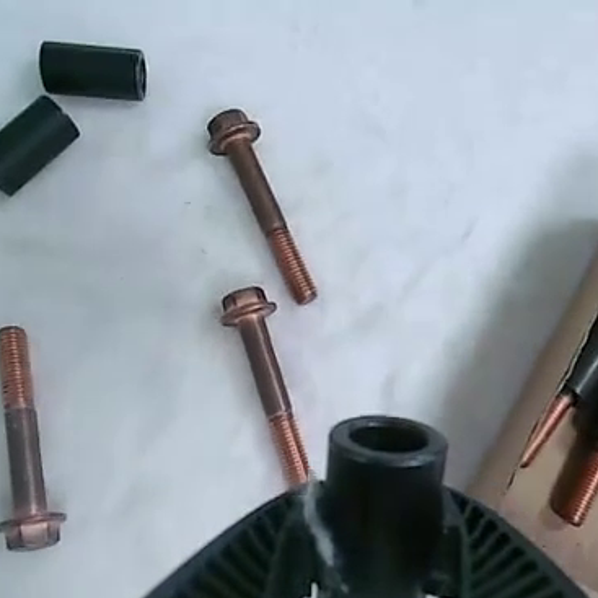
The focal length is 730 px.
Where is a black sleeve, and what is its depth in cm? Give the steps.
Position in the image: (382, 571)
Endpoints: (312, 530), (440, 543)
Apparent size = √((440 − 312)² + (543 − 530)²) = 129 px
Physical size ≈ 2.2 cm
Depth = focal length × physical size / apparent size = 730 × 2.2 / 129 = 12.4 cm
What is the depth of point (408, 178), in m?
0.295
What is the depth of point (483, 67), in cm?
30.8
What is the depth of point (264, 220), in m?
0.275
